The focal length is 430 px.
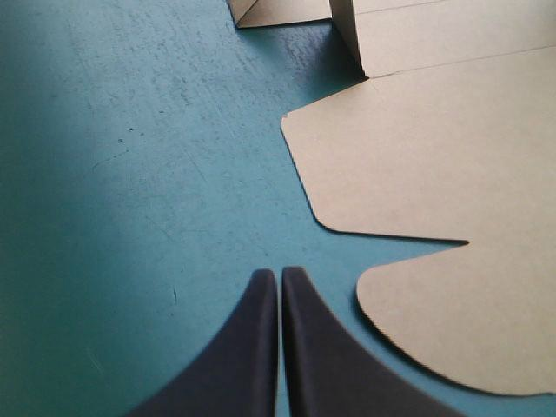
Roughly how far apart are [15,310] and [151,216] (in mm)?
95

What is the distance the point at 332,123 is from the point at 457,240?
0.14 metres

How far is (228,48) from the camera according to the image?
16.72 inches

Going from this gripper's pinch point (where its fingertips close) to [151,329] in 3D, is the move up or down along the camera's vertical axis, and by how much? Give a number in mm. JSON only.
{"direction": "down", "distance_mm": 52}

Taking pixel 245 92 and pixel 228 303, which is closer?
pixel 228 303

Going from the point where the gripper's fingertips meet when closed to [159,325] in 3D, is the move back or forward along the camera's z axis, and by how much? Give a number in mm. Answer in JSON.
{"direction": "forward", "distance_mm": 134}

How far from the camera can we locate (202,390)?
65 millimetres

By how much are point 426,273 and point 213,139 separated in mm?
189

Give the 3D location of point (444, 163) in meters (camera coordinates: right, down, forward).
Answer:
(0.137, -0.019, 0.348)

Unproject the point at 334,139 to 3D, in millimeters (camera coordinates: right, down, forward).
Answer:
(50, -40, 357)

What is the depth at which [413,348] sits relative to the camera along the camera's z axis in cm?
25.5

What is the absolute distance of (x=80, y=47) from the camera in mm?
409

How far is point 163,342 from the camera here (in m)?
0.25

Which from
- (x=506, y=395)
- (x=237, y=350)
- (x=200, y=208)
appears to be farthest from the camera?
(x=200, y=208)

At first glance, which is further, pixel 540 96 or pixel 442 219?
pixel 540 96

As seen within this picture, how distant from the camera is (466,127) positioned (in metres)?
0.38

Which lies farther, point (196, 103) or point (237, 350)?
point (196, 103)

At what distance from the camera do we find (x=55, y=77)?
38.1 centimetres

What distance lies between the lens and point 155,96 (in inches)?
14.75

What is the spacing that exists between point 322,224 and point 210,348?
0.754 ft

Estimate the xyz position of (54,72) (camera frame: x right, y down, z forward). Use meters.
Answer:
(-0.195, -0.102, 0.385)

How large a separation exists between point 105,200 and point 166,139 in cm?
7.0

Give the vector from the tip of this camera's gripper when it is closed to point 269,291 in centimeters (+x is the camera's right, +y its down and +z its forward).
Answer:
(-0.3, -0.7, -1.9)

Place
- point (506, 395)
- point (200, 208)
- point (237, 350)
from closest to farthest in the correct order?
point (237, 350) → point (506, 395) → point (200, 208)

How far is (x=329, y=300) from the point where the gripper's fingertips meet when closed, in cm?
15.9

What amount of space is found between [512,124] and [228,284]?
0.29 metres

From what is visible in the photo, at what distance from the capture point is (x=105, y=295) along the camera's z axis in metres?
0.26
